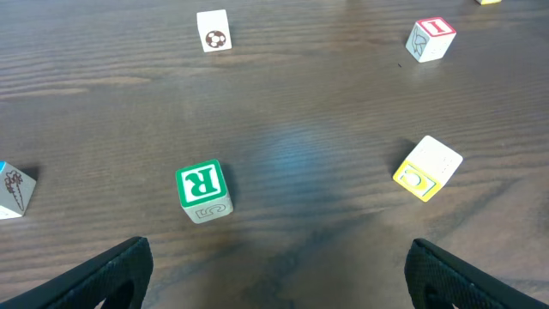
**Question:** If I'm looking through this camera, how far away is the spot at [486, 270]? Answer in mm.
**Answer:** About 181 millimetres

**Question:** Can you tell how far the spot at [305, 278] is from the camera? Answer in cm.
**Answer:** About 18.0 centimetres

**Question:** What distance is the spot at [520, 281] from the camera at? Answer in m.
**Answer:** About 0.178 metres

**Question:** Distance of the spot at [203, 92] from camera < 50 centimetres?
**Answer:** Yes

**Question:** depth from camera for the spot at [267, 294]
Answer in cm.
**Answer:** About 17.5 centimetres

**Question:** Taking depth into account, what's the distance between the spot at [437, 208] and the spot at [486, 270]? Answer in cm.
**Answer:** About 4.8 centimetres

